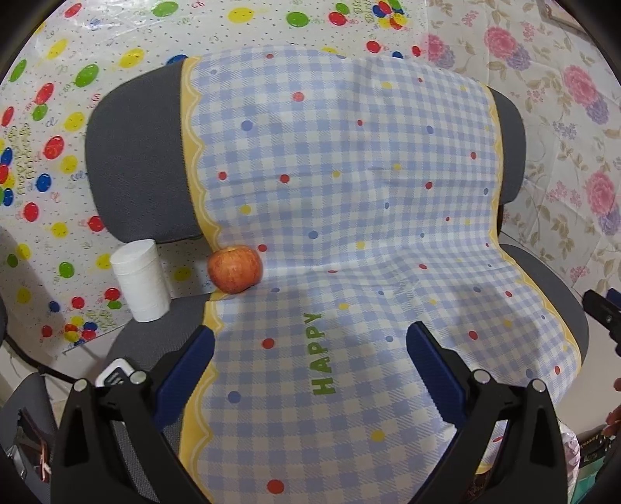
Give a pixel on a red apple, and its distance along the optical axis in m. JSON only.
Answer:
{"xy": [234, 270], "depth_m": 0.318}

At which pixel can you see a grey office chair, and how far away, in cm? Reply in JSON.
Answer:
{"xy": [135, 163], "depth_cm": 24.8}

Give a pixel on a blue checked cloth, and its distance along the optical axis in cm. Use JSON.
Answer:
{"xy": [349, 233], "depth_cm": 38.4}

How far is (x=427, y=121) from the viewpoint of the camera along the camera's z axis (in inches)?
12.23

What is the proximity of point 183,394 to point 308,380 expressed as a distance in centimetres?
17.8

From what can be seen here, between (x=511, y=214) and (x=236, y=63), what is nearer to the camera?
(x=236, y=63)

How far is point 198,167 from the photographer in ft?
0.902

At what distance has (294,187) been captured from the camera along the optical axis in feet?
1.028

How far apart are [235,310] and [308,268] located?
14.3 cm

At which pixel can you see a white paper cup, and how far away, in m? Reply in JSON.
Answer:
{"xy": [141, 281], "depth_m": 0.265}

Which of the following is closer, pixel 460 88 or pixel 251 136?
pixel 251 136

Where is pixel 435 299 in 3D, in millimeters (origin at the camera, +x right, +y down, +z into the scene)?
(176, 52, 298)

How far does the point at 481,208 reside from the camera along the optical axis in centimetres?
39.9

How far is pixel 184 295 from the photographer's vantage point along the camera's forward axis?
0.544 metres

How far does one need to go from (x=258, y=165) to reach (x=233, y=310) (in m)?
0.199

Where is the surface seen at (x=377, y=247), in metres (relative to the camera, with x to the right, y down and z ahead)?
(0.121, -0.026, 0.413)

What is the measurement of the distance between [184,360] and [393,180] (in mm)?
369

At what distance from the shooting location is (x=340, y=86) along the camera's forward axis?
0.260m

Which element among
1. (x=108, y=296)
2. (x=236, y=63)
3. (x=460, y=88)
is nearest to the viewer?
(x=236, y=63)

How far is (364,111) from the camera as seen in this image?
0.959 ft

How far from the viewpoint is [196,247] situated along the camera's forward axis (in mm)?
502
